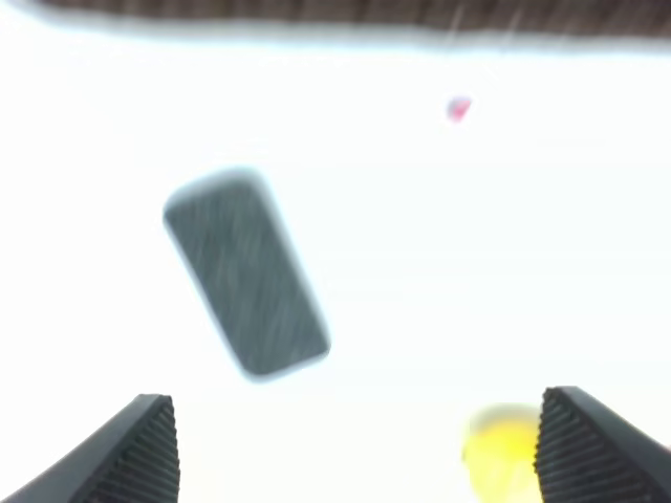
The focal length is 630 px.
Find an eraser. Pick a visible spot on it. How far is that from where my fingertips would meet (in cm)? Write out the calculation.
Where the fingertips would meet: pixel (358, 410), depth ≈ 12.4 cm
Eraser: pixel (246, 272), depth ≈ 30.9 cm
Ahead = object depth − fingertip depth = 30.9 − 12.4 = 18.5 cm
Right of the fingertips ≈ -4.9 cm
Down from the fingertips ≈ -2.1 cm
Total distance = √(ahead² + right² + down²) = √(18.5² + (-4.9)² + (-2.1)²) = 19.3 cm
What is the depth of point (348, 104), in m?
0.29
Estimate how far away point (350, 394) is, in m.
0.33
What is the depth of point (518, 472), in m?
0.35
